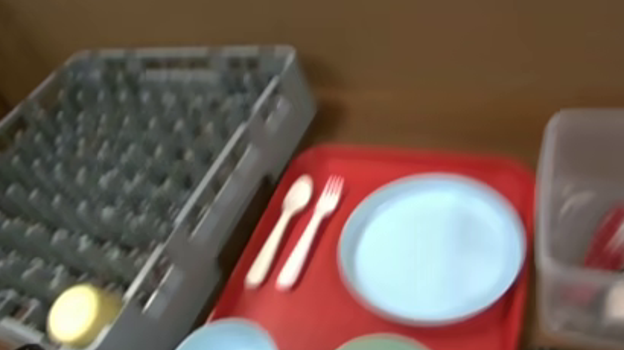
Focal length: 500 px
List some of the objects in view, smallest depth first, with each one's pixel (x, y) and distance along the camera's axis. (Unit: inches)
light blue plate: [439, 248], 20.5 in
white plastic fork: [326, 204], 23.7 in
white plastic spoon: [297, 197], 24.5 in

